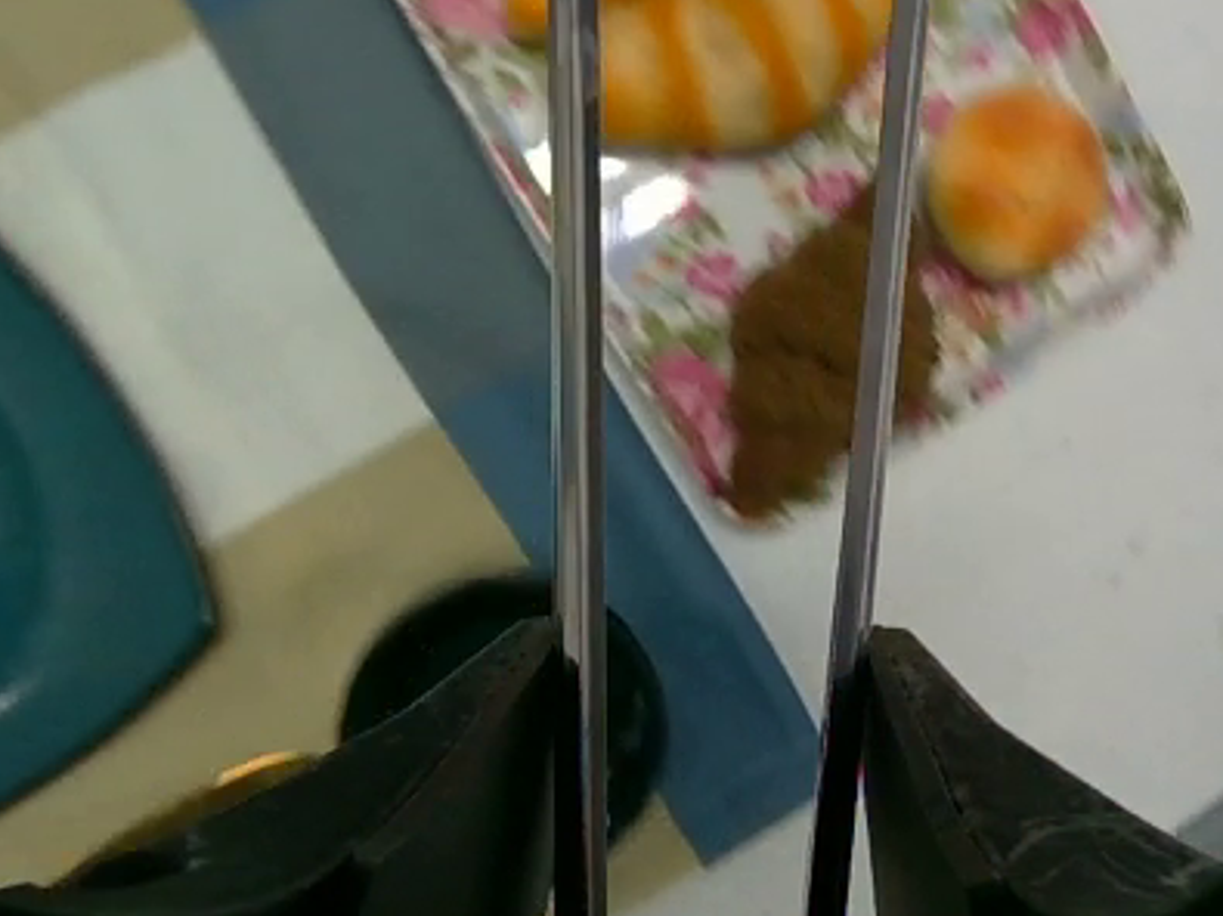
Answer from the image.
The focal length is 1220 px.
### Rotating the image by a half turn, which half holds the bun located at column 1017, row 181, right or left?
left

### Which half of the photo could you skip when looking for the bun located at column 1017, row 181, right or left?
left

